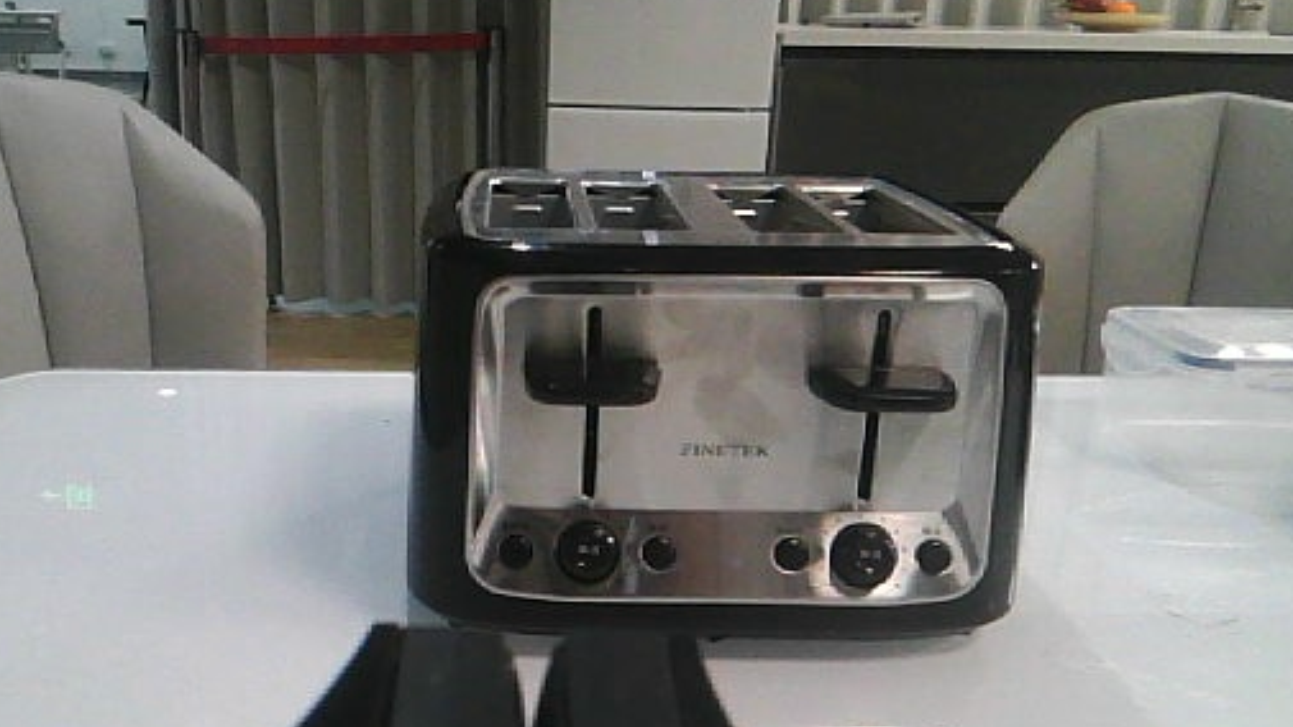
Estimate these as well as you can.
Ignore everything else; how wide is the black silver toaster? 25.0 cm
